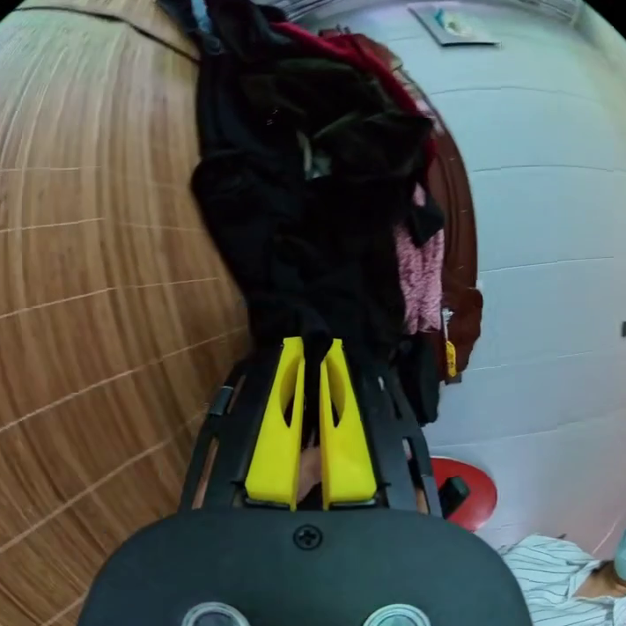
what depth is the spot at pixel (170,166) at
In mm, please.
278 millimetres
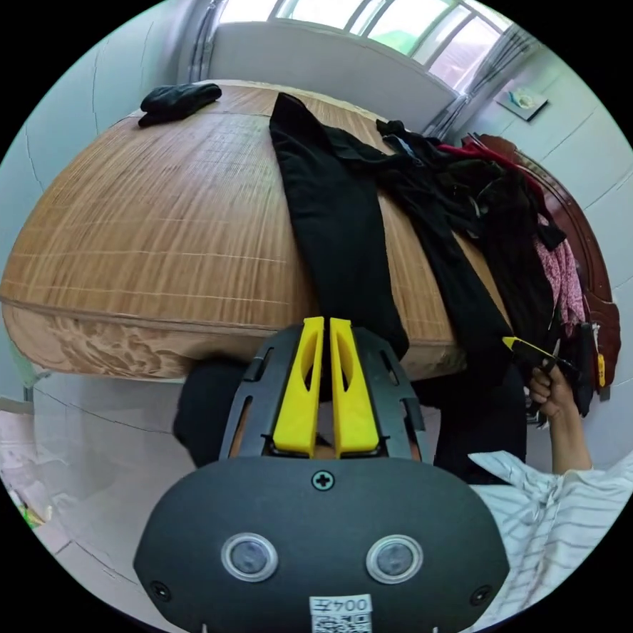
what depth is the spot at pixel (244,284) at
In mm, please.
297 millimetres
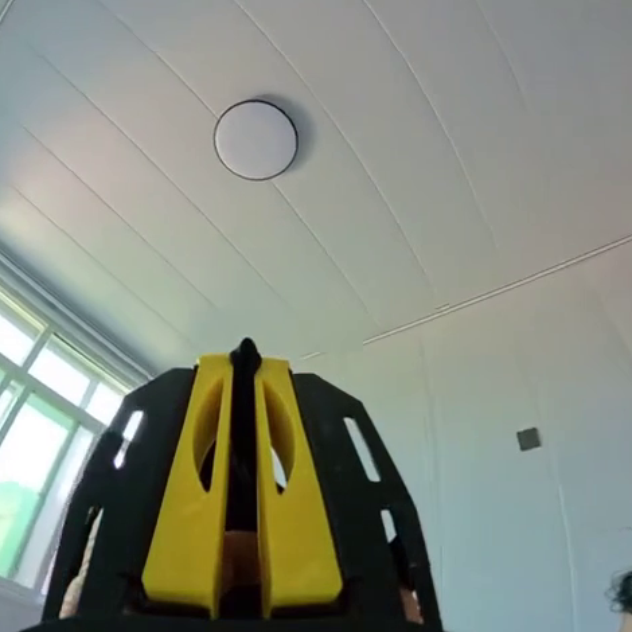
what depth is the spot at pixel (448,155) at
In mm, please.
2163 millimetres
